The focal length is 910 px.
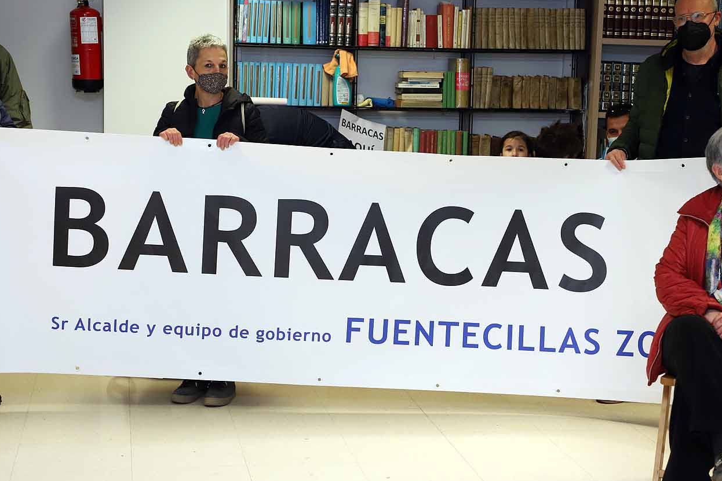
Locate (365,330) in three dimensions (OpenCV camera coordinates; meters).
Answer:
(0.02, 0.34, 3.45)

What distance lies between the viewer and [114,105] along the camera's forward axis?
6.32m

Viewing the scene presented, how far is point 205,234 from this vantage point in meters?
3.42

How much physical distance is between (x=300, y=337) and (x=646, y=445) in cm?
133

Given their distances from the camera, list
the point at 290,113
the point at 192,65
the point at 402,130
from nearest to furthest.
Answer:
the point at 192,65 < the point at 290,113 < the point at 402,130

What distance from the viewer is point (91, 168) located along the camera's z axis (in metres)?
3.40

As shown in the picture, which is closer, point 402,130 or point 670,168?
point 670,168

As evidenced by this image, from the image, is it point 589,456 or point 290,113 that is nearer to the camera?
point 589,456

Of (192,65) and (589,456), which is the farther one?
(192,65)

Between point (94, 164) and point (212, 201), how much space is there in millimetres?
459

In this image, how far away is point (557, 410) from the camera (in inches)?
147

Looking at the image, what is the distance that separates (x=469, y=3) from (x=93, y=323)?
4041 mm

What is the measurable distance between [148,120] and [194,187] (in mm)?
3140

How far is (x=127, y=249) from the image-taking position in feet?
11.2

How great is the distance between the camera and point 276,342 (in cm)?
345

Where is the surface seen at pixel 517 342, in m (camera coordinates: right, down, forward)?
(0.59, 0.39, 3.44)

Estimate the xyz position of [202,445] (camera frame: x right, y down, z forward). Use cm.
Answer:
(-54, 70, 317)

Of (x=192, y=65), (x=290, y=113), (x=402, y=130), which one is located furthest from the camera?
(x=402, y=130)

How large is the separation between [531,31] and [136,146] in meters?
3.70

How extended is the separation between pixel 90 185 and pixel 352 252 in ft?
3.29

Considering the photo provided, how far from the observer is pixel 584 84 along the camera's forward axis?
6.35m

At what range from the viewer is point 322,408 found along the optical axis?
12.0ft

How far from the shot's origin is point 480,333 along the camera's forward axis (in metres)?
3.44
